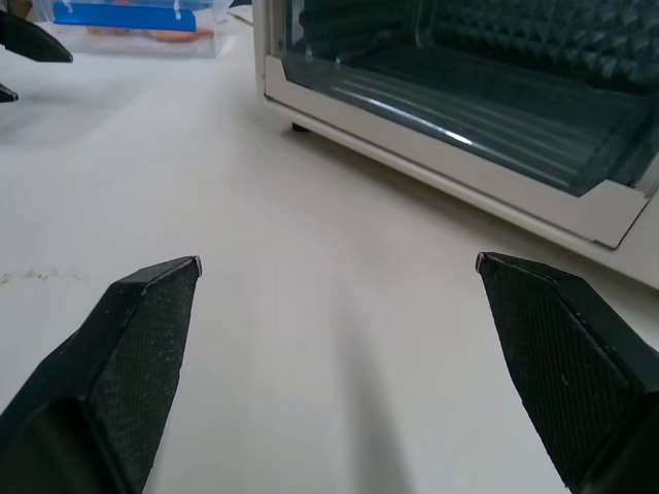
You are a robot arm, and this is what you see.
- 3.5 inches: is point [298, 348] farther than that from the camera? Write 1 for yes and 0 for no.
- 1
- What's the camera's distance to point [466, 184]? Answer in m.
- ~0.231 meters.
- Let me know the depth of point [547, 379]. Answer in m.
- ~0.073 meters.
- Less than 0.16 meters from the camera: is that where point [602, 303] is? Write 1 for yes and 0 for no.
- 1
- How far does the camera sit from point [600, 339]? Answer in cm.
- ~6.2 centimeters.
